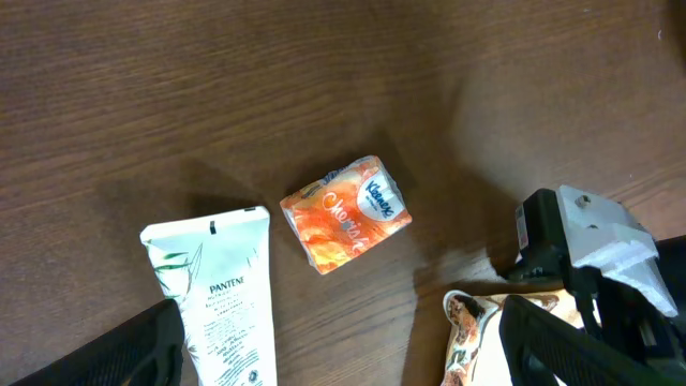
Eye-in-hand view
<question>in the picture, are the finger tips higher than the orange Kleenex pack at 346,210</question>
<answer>no</answer>
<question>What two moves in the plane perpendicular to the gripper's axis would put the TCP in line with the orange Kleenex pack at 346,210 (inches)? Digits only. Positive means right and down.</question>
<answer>[0.1, 1.4]</answer>
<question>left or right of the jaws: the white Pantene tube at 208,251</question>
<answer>left</answer>
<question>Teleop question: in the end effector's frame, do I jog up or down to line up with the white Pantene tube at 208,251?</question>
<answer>down</answer>
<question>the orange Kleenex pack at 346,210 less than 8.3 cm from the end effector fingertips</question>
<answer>no</answer>
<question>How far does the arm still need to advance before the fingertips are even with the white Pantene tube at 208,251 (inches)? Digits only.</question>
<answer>3.6</answer>
